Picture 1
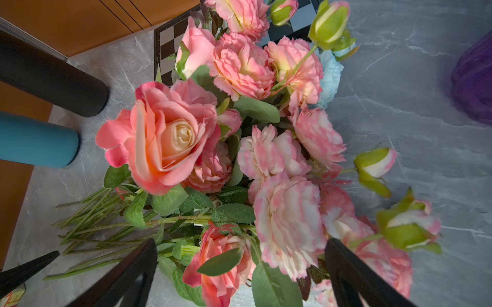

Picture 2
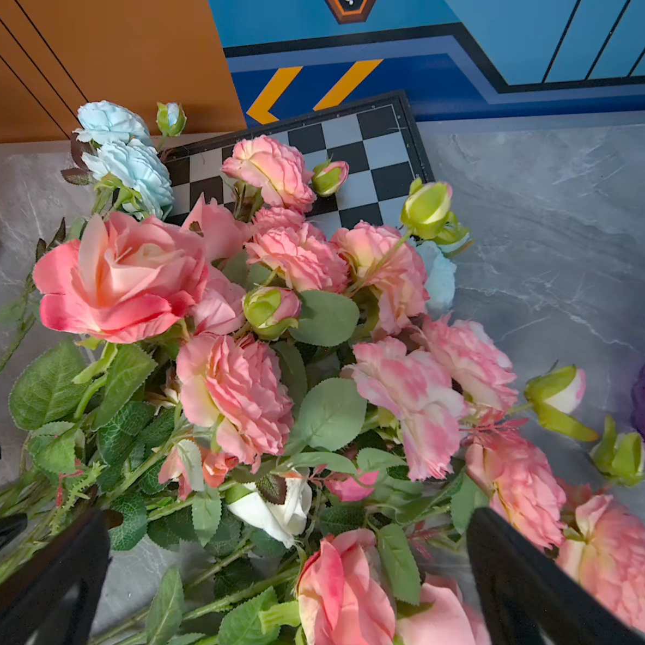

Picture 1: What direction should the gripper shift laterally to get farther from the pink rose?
right
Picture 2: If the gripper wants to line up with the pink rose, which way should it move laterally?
left
